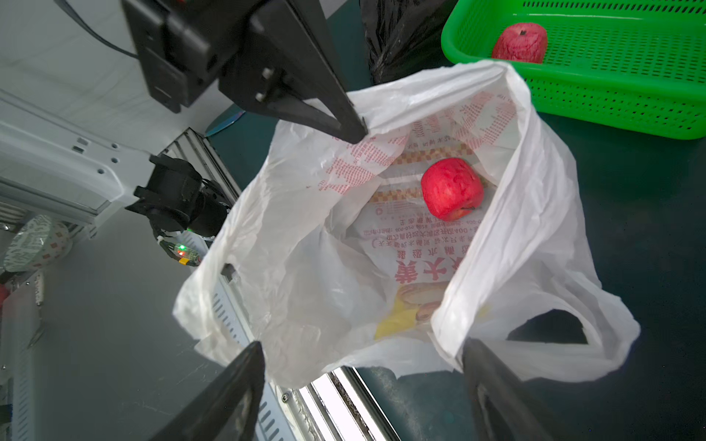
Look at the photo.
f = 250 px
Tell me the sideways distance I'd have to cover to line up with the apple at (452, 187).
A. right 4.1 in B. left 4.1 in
A. right 4.1 in

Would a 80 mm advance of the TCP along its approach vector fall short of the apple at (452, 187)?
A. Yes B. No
A. Yes

